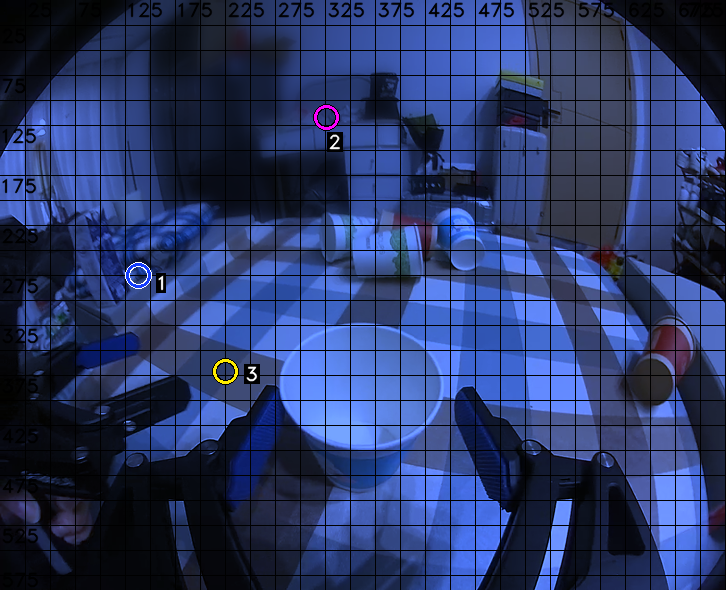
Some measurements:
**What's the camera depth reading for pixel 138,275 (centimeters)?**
It's roughly 30.0 cm from the lens.

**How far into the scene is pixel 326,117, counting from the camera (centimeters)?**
Depth: 144.9 cm.

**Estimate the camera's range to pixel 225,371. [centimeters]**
23.0 cm from the camera.

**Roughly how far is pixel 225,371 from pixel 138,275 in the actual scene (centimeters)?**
That's roughly 24.2 cm.

